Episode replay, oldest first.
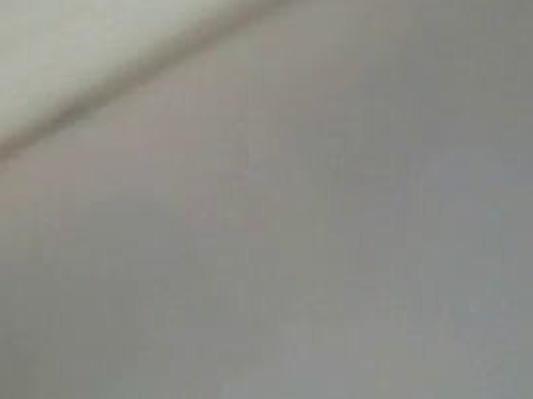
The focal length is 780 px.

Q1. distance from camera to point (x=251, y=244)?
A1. 42.5 cm.

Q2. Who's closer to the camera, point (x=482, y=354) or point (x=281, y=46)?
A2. Point (x=482, y=354).

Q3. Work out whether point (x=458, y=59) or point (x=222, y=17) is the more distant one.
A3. Point (x=222, y=17).

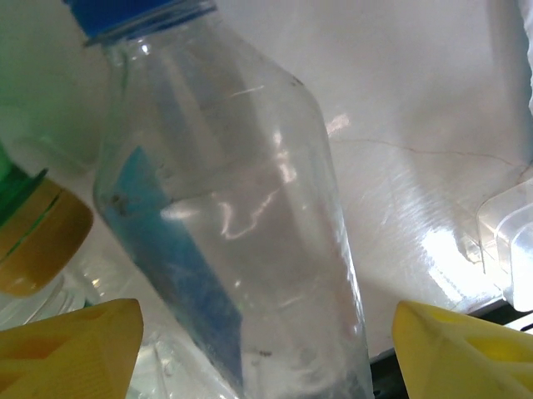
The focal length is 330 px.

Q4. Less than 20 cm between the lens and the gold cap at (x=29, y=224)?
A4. Yes.

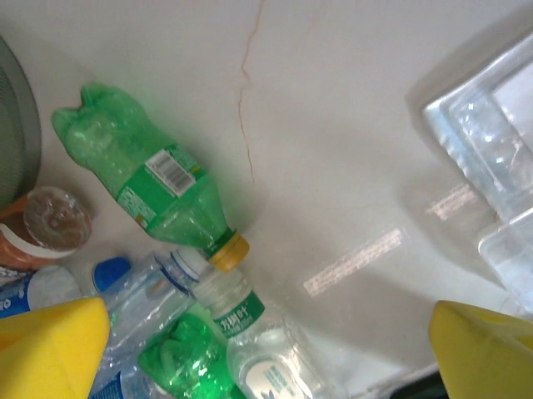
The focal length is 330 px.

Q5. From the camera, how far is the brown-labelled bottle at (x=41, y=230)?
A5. 24.6 cm.

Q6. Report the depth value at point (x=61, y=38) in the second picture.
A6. 8.9 cm.

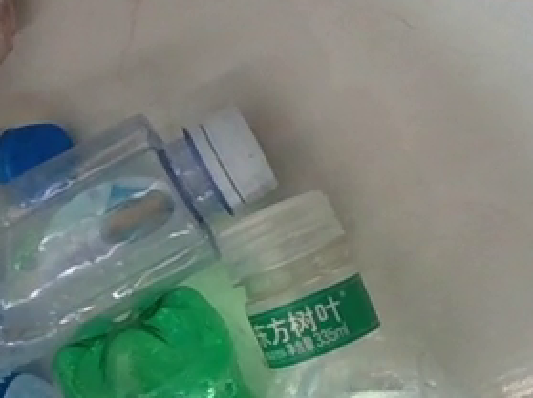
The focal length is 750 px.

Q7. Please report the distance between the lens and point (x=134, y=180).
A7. 23.4 cm.

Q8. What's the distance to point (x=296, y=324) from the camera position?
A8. 23.1 cm.

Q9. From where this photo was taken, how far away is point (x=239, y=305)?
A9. 26.6 cm.

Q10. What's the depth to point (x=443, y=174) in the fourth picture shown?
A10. 24.7 cm.

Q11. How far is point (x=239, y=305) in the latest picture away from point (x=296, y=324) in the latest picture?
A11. 3.9 cm.

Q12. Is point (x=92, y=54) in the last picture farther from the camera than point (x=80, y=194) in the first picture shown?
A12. No.

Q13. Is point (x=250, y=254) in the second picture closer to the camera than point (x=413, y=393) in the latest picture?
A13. Yes.

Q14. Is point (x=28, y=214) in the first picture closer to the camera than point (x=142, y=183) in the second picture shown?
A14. No.

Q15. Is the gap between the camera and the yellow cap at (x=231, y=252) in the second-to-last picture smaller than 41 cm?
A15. Yes.

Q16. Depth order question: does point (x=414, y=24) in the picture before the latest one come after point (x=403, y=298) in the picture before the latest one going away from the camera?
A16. No.

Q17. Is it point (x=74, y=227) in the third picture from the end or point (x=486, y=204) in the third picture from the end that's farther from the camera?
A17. Point (x=486, y=204) in the third picture from the end.

